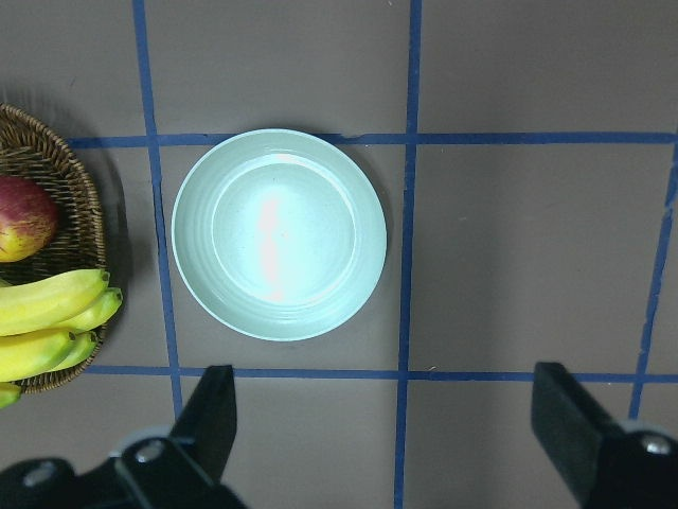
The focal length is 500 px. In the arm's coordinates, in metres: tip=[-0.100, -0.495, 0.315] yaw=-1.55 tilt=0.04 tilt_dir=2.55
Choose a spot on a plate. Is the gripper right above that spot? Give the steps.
Plate: pixel (279, 225)
Where the gripper would land: (376, 215)
Error right in the picture ≈ -0.091 m
Error up in the picture ≈ -0.009 m
Picture right, in the arm's axes = (cos(yaw), sin(yaw)) = (cos(-1.55), sin(-1.55)) = (0.021, -1.000)
Picture up, in the arm's axes = (-sin(yaw), cos(yaw)) = (1.000, 0.021)
Move = error right × picture right + error up × picture up = -0.091 × (0.021, -1.000) + (-0.009) × (1.000, 0.021) = (-0.011, 0.091) m
Goal = tip + move = (-0.100, -0.495) + (-0.011, 0.091) = (-0.111, -0.404) m
Distance to move = √((-0.011)² + 0.091²) = 0.092 m
Lined up (within 0.02 m)? 0.092 ≥ 0.02, so no
